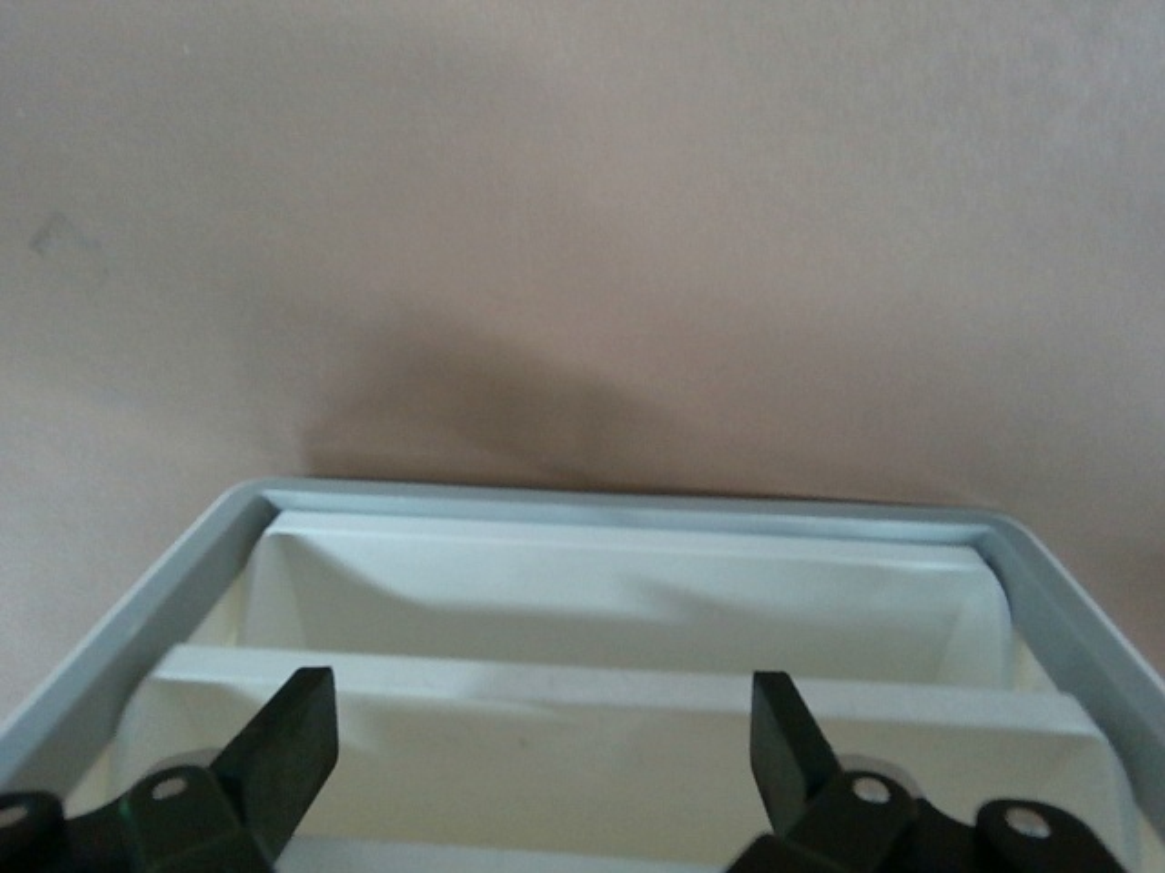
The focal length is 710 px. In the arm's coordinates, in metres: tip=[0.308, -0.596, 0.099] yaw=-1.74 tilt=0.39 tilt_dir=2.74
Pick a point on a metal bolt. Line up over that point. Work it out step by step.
Metal bolt: at (1025, 819)
Going straight down, the gripper lands at: (584, 493)
Error right in the image ≈ 0.075 m
Error up in the image ≈ 0.040 m (as if seen from straight overhead; perspective puts the point's pixel below the landing spot)
Image right, in the arm's axes = (cos(yaw), sin(yaw)) = (cos(-1.74), sin(-1.74)) = (-0.168, -0.986)
Image up, in the arm's axes = (-sin(yaw), cos(yaw)) = (0.986, -0.168)
Move = error right × image right + error up × image up = 0.075 × (-0.168, -0.986) + 0.040 × (0.986, -0.168) = (0.027, -0.081) m
Goal = tip + move = (0.308, -0.596) + (0.027, -0.081) = (0.335, -0.677) m
Distance to move = √(0.027² + (-0.081)²) = 0.085 m
Lined up before moving (within 0.02 m)? 0.085 ≥ 0.02, so no
